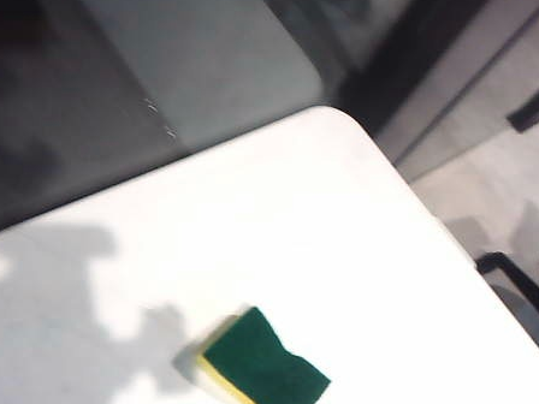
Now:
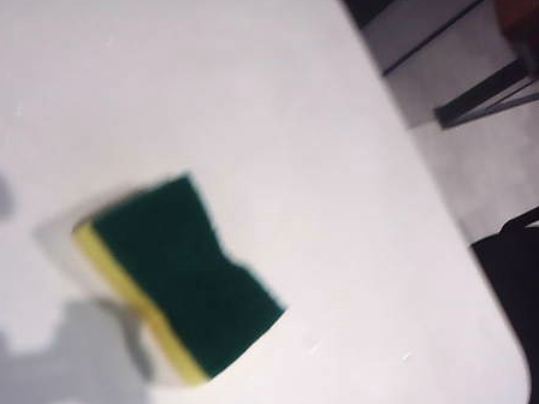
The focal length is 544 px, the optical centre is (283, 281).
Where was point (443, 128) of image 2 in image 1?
[520, 131]
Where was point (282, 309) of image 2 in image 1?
[327, 382]
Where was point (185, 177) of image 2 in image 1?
[253, 308]
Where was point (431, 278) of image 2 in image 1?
[457, 328]
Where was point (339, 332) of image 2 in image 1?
[380, 386]
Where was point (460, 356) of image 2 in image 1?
[490, 386]
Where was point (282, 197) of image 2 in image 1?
[325, 296]
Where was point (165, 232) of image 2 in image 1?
[245, 347]
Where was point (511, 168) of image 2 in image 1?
out of view
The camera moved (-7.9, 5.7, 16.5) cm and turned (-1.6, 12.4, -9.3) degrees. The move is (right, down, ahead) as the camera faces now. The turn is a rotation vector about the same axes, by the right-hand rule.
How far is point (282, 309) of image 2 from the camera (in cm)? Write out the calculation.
Match in image 1: (327, 382)
Lens distortion: small
Corrected for the turn = (327, 382) rotated by (1.6, -12.4, 9.3) degrees = (193, 363)
Parallax in x = 193 - 282 = -89 px
Pixels from centre = 193 - 283 = -90 px
Depth = (focal length * move right - pixels from centre * move ahead) / parallax = (544 * (-7.9) - (-90) * 16.5) / (-89) = (-4297.6 - (-1485)) / (-89) = -2812.6 / (-89) = 31.6 cm
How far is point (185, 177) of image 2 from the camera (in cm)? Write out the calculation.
Match in image 1: (253, 308)
Lens distortion: small
Corrected for the turn = (253, 308) rotated by (1.6, -12.4, 9.3) degrees = (129, 278)
Parallax in y = 278 - 177 = 101 px
Pixels from centre = 278 - 281 = -3 px
Depth = (focal length * move down - pixels from centre * move ahead) / parallax = (544 * 5.7 - (-3) * 16.5) / 101 = (3100.8 - (-49.5)) / 101 = 3150.3 / 101 = 31.2 cm
